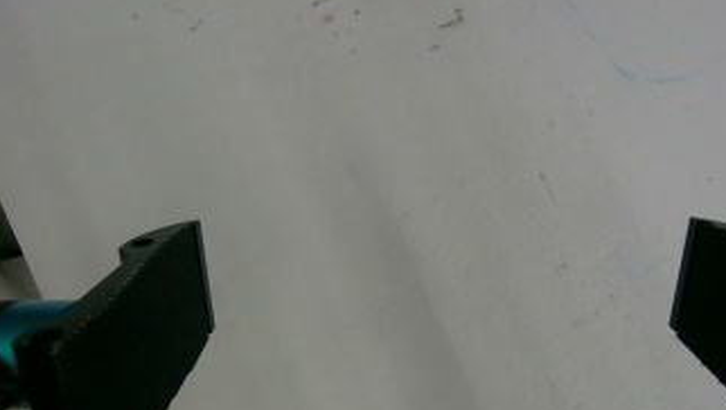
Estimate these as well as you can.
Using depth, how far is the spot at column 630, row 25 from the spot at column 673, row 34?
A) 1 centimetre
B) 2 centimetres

B)

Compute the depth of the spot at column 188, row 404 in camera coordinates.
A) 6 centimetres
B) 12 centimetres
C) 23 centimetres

C)

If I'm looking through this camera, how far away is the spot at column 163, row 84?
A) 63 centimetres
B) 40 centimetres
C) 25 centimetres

C)

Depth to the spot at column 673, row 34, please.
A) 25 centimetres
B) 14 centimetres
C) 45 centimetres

A)

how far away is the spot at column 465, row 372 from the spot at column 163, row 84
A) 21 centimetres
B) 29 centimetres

A)

